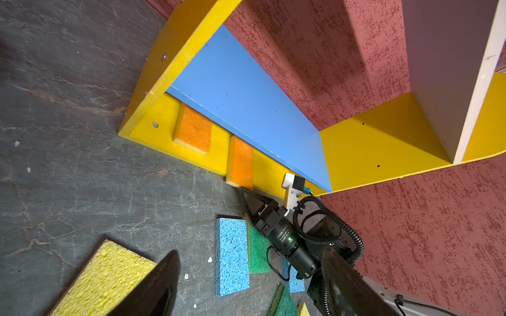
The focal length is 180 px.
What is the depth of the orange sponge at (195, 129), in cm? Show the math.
Physical span ≈ 6.9 cm
Opposite edges: (176, 122), (210, 136)
Span in the image = √((210 - 176)² + (136 - 122)²) = 37 px
Distance from the camera = focal length · physical span / span in the image = 180 · 6.9 / 37 = 33.6 cm
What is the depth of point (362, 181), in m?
0.478
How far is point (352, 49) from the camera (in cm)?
51.4
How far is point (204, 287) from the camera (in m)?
0.298
